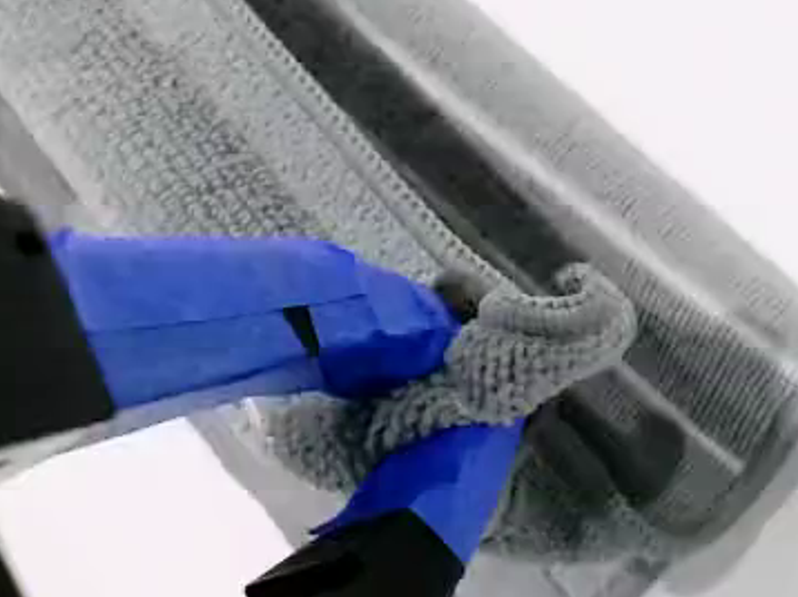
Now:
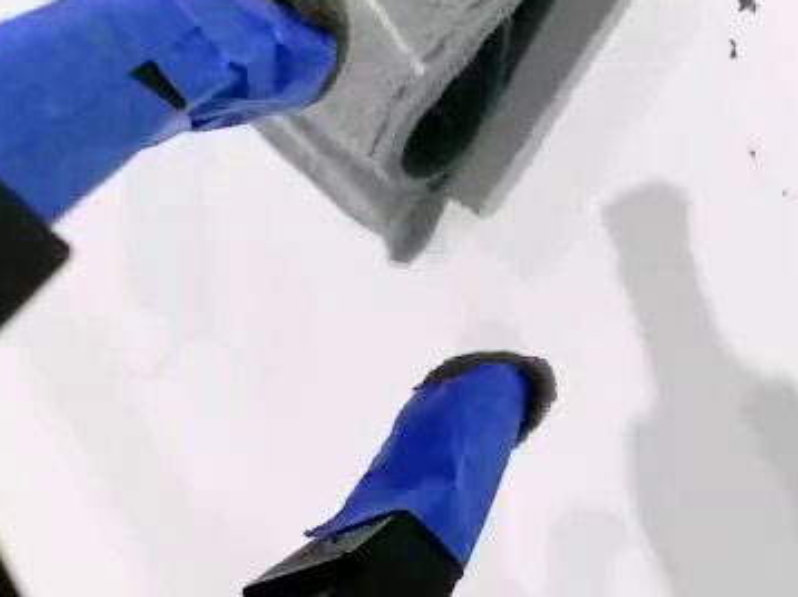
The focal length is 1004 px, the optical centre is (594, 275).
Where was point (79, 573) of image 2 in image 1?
out of view
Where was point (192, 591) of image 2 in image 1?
out of view
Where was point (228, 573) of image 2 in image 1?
out of view
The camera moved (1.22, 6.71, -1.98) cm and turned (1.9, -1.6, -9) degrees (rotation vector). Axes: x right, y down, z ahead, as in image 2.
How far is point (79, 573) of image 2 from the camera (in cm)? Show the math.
In image 1: out of view, so can't triangulate
Depth by eye: about 33.3 cm
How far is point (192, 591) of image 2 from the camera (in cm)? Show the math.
In image 1: out of view, so can't triangulate
Depth by eye: about 29.8 cm
